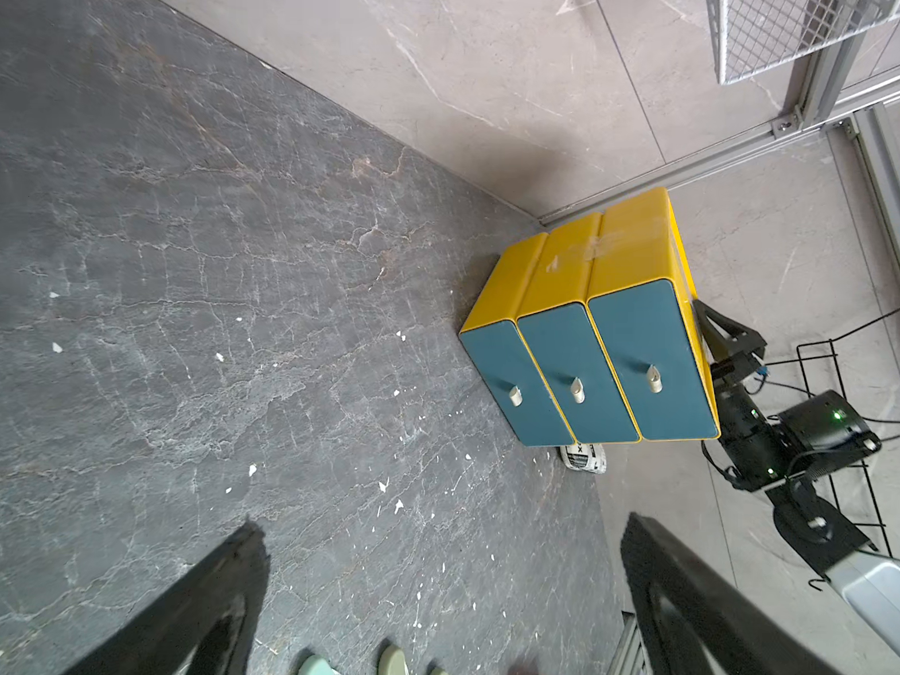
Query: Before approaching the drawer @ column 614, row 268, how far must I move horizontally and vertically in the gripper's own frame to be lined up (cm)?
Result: The gripper should go 15.9 cm right and 3.0 cm down.
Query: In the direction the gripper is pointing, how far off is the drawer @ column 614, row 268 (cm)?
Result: About 29.2 cm.
